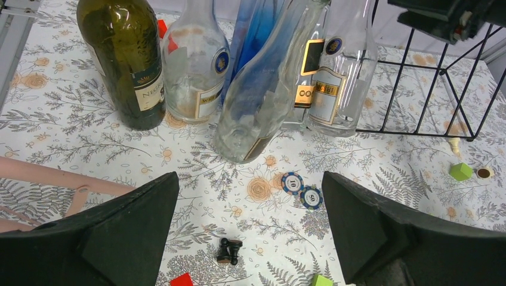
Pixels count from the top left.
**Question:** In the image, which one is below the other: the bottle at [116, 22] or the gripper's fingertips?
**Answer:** the gripper's fingertips

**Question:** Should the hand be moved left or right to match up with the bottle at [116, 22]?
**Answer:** left

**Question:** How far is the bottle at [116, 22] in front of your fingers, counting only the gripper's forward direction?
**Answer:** 16.0 centimetres

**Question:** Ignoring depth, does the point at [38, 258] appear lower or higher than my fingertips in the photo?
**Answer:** lower

